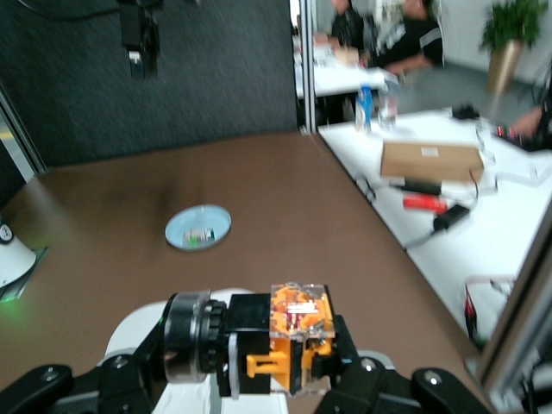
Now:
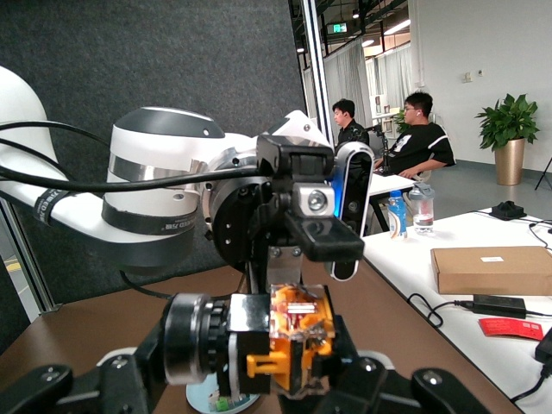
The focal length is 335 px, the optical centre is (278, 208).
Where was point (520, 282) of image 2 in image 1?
[445, 171]
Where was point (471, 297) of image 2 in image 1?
[403, 181]
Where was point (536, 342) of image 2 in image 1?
[438, 214]
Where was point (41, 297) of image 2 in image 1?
[34, 160]
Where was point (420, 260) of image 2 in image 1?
[374, 150]
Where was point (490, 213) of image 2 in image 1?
[449, 112]
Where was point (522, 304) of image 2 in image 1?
[440, 187]
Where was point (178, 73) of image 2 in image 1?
out of view
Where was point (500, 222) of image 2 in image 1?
[455, 121]
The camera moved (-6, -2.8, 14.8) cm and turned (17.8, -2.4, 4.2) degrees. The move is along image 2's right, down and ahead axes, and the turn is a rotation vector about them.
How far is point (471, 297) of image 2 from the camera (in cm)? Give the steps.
In image 1: (403, 181)
Lens distortion: small
Without the rotation = (403, 181) rotated by (-17.8, 2.4, -4.2) degrees = (423, 277)
Parallax in x = 423 - 471 = -48 px
Pixels from centre = 423 - 278 = 145 px
Depth = (focal length × move right - pixels from centre × move ahead) / parallax = (335 × (-6) - 145 × 14.8) / (-48) = (-2010 - 2146) / (-48) = -4156 / (-48) = 86.6 cm
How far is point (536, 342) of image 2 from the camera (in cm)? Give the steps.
In image 1: (438, 214)
Lens distortion: small
Without the rotation = (438, 214) rotated by (-17.8, 2.4, -4.2) degrees = (468, 310)
Parallax in x = 468 - 536 = -68 px
Pixels from centre = 468 - 278 = 190 px
Depth = (focal length × move right - pixels from centre × move ahead) / parallax = (335 × (-6) - 190 × 14.8) / (-68) = (-2010 - 2812) / (-68) = -4822 / (-68) = 70.9 cm
